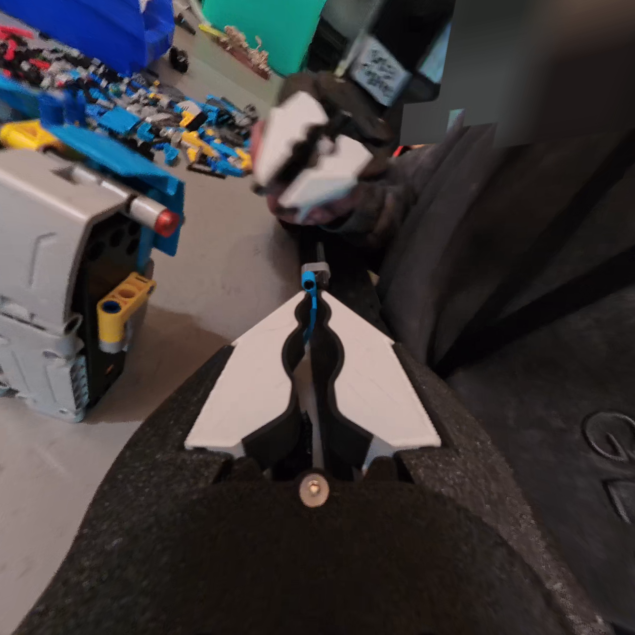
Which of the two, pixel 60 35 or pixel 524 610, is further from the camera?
pixel 60 35

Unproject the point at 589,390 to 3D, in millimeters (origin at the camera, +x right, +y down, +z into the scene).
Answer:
(168, 45, 165)

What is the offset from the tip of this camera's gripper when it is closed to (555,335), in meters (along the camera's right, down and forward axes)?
(0.164, 0.027, 0.031)

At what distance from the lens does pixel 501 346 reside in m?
0.210

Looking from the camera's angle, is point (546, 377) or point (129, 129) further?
point (129, 129)

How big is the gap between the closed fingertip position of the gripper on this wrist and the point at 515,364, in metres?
0.164

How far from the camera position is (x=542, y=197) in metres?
0.205

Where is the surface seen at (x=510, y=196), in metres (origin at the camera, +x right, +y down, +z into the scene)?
(0.162, -0.102, 0.223)

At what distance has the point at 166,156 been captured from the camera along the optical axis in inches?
11.34

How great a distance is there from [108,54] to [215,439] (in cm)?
52.7

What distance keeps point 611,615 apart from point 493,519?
16.5cm

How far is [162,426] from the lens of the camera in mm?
67

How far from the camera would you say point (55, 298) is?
71 mm

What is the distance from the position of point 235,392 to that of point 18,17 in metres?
0.553

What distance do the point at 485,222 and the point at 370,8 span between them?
18.641ft

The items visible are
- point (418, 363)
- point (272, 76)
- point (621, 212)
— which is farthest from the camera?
point (272, 76)

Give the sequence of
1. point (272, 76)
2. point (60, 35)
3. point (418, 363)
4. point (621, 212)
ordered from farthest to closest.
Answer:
point (272, 76) > point (60, 35) > point (621, 212) > point (418, 363)

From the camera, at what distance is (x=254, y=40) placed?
3.387 ft

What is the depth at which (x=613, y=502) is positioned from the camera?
0.135m

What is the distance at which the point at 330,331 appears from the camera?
0.102 meters

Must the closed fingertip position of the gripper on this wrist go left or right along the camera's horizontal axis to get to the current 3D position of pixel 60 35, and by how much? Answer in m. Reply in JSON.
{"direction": "left", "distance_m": 0.318}

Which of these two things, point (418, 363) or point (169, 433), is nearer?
point (169, 433)

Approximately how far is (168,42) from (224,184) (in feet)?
1.112

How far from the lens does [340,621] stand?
3.7 cm

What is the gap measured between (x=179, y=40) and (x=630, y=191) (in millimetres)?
915

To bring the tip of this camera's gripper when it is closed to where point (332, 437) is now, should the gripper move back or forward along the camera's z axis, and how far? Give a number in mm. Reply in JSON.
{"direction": "back", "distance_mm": 73}

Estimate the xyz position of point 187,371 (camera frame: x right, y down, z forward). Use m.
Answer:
(-0.082, 0.034, 0.168)
